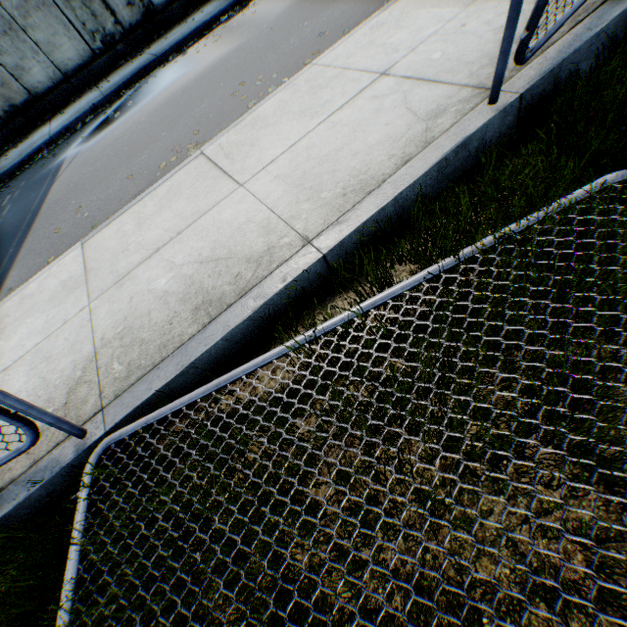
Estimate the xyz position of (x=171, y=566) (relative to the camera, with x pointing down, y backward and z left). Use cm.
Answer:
(118, -146, 66)

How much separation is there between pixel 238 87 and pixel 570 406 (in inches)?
252

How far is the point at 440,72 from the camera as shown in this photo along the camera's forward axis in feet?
9.32

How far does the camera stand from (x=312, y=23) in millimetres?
5773

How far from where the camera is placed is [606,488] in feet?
3.84

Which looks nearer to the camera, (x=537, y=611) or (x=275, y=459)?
(x=537, y=611)

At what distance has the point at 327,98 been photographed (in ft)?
11.3

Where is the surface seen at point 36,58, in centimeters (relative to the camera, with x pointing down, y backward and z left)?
(-791, -971, 857)

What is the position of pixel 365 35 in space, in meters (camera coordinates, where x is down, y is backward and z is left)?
(-3.51, -3.96, -0.66)

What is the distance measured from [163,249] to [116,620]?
267 cm

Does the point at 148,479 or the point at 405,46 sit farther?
the point at 405,46

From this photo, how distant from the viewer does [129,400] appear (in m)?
2.15

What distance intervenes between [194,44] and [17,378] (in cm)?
1025

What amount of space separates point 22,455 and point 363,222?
2.76 meters

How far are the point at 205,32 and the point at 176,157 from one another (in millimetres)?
7259

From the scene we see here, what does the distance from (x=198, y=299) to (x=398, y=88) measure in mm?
2699

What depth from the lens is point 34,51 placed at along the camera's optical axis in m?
9.61

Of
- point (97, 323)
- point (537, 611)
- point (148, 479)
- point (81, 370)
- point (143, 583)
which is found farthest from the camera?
point (97, 323)

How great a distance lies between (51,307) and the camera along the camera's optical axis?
3.32 meters

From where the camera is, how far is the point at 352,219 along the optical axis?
7.41 feet

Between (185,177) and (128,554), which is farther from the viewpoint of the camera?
(185,177)

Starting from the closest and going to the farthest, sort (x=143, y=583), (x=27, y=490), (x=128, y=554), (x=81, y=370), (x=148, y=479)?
(x=143, y=583) < (x=128, y=554) < (x=148, y=479) < (x=27, y=490) < (x=81, y=370)

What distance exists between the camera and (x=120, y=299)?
288 centimetres
